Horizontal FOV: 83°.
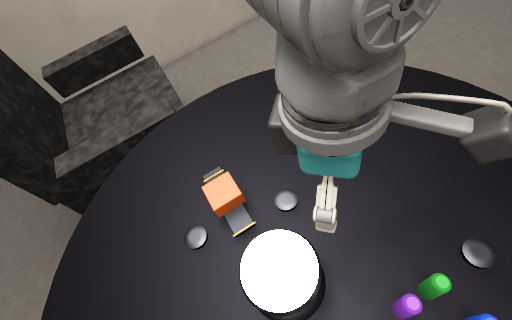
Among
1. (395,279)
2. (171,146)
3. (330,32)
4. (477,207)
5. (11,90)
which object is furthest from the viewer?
(11,90)

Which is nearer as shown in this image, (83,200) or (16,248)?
(83,200)

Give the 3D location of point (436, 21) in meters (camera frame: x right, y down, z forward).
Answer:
(1.217, -0.934, 1.942)

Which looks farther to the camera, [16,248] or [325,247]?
[16,248]

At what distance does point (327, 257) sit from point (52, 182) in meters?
0.989

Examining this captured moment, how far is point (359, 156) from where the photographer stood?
0.590ft

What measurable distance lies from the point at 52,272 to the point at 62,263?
3.684 ft

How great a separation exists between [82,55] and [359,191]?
4.493ft

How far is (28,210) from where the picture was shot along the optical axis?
1.802 meters

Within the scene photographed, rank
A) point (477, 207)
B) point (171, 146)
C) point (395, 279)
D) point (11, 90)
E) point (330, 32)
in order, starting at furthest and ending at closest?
point (11, 90) → point (171, 146) → point (477, 207) → point (395, 279) → point (330, 32)

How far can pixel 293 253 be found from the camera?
1.526ft

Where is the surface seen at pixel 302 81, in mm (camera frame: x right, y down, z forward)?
(24, -40, 146)

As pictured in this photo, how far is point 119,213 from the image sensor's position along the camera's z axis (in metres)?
0.714

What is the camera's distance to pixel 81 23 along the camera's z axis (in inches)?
72.99

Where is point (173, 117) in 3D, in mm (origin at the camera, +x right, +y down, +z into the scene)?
(-246, -127, 860)

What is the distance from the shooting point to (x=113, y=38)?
1.360 m

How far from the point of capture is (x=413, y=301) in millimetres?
418

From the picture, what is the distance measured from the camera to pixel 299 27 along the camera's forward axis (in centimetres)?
9.7

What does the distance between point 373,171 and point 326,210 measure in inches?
18.20

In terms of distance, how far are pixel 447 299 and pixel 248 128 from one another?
1.805ft

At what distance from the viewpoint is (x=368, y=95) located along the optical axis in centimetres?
13.3

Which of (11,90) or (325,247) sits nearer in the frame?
(325,247)

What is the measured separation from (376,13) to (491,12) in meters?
2.506
